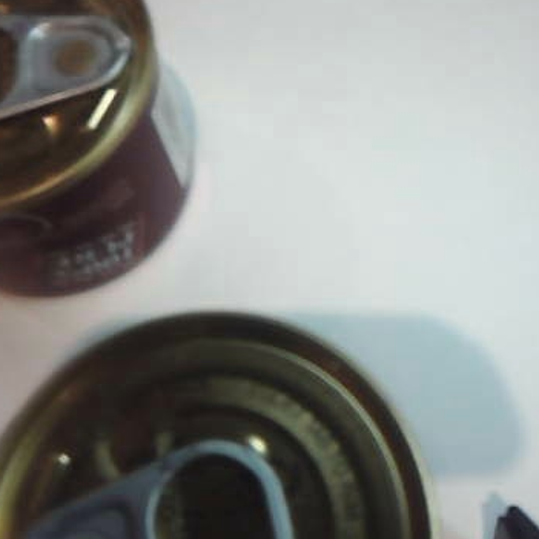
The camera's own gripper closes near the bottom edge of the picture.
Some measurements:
**Before grasping the bottom can, what lateral and vertical alignment move is needed, in centimeters?**
0.3 left, 1.5 up

